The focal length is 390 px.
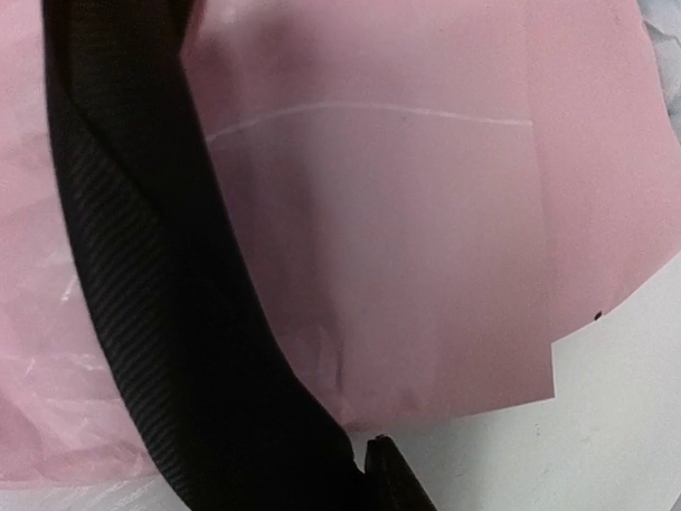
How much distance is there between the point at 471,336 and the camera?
4.63 inches

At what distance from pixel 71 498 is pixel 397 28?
16.7 cm

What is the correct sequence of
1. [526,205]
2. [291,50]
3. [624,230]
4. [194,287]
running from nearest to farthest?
[194,287] → [291,50] → [526,205] → [624,230]

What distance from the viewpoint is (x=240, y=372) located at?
2.68 inches

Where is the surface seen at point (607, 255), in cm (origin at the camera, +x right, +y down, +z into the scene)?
(12.1, 0.0, 14.6)

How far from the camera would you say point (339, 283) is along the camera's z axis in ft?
0.334

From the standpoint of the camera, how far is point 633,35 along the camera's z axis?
0.477ft

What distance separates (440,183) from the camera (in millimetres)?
112

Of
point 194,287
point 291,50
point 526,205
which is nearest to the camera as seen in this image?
point 194,287

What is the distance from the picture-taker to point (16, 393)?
0.068m

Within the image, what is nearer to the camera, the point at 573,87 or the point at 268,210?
the point at 268,210

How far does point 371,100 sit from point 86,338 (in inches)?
3.82

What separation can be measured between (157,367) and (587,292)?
16.0 centimetres

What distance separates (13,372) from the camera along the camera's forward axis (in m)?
0.068

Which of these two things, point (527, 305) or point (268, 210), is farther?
point (527, 305)

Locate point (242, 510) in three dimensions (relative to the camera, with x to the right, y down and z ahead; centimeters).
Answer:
(-2.1, 5.4, 6.8)

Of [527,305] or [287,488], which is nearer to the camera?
[287,488]

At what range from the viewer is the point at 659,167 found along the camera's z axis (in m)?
0.159

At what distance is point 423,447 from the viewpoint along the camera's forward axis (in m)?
0.110

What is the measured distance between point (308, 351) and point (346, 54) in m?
0.083

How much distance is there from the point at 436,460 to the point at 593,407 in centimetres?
9.6

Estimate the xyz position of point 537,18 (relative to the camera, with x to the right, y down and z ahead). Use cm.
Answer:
(8.3, -10.0, 12.7)

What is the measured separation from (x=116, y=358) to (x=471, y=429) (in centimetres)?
11.0
